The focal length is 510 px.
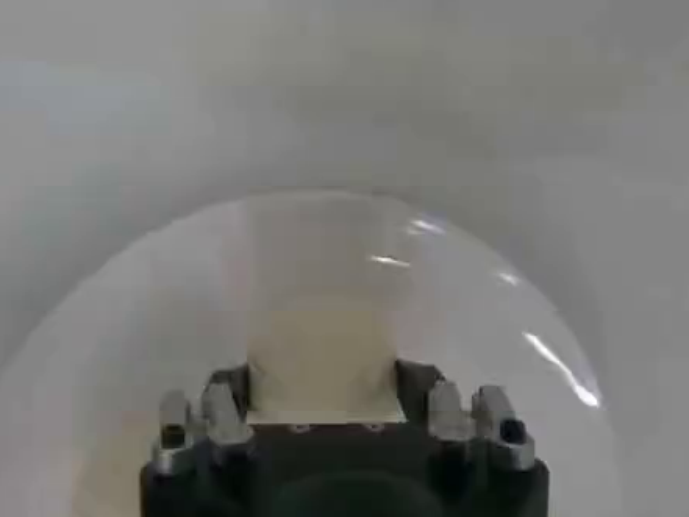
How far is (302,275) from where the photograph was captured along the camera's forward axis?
237 mm

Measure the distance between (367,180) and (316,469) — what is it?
0.550 ft

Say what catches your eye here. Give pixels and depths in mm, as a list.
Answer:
- baozi (321, 328): 192 mm

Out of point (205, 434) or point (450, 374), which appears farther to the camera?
point (450, 374)

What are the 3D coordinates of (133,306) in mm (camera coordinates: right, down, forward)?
(-93, 21, 216)

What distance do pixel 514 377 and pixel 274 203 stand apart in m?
0.148

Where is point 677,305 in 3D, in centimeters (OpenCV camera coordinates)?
(18.6, 2.6, 30.1)

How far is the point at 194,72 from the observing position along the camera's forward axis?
24.3 centimetres

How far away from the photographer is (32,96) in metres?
0.224

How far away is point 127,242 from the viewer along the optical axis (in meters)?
0.231

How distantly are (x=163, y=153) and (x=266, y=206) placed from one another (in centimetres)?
5.9

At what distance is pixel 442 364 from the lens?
0.845 ft

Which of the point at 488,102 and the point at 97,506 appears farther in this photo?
the point at 488,102

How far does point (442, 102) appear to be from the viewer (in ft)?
0.893

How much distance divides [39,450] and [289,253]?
13.7 cm

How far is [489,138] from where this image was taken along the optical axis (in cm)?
27.8

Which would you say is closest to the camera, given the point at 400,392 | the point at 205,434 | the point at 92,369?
the point at 205,434

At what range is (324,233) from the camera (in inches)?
9.30
